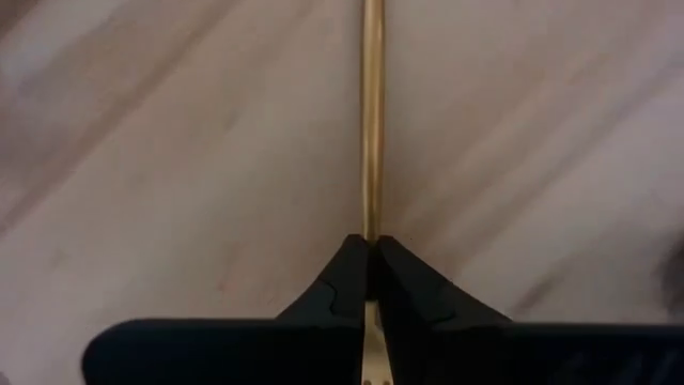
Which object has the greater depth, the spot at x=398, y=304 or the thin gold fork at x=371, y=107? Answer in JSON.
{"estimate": "thin gold fork at x=371, y=107"}
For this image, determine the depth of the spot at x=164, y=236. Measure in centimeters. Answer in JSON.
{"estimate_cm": 11}
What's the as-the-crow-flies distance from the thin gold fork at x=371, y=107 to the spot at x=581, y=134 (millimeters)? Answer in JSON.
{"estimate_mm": 64}
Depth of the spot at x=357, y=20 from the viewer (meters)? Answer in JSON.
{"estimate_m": 0.11}
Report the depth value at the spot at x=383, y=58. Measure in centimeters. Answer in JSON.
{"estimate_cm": 10}
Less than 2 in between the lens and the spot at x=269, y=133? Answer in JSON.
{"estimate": false}
